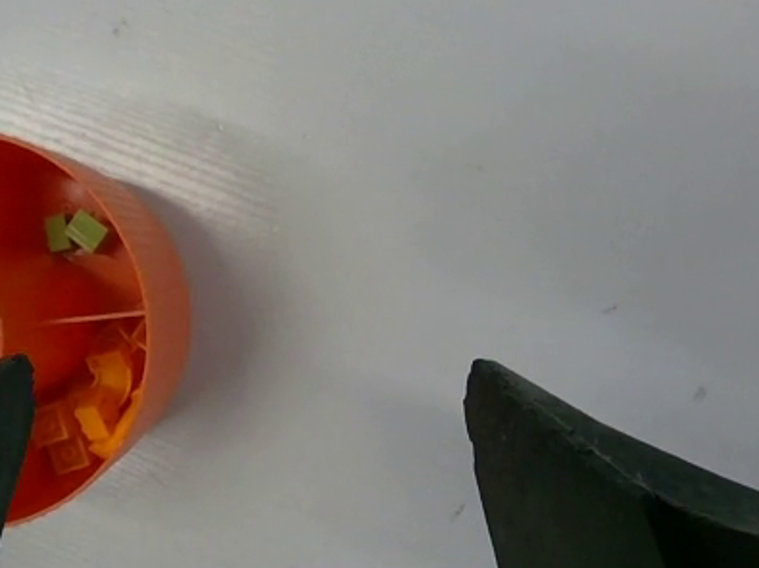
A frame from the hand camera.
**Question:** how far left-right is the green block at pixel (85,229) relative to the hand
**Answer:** left by 7.6 cm

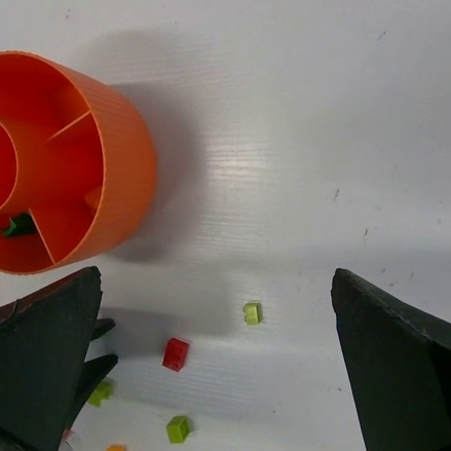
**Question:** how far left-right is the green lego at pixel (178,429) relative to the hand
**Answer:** left by 3.8 cm

